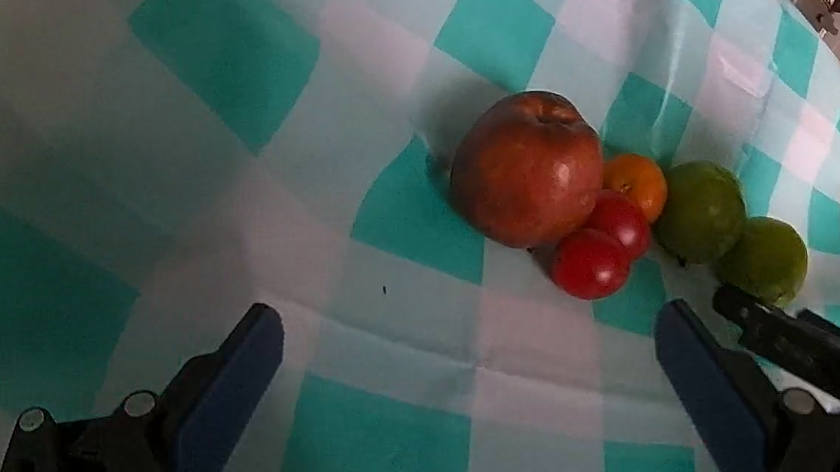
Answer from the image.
Prompt: In a left-right flipped copy of this picture, which side would the big red-brown fruit at (x=527, y=169) be on relative to the large round green fruit at (x=703, y=219), left or right? Return JSON.
Response: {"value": "right"}

Prompt: To grab the large round green fruit at (x=703, y=219) from the side while staying clear of the big red-brown fruit at (x=527, y=169), approach from its left or right side, camera's view? Return JSON.
Response: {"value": "right"}

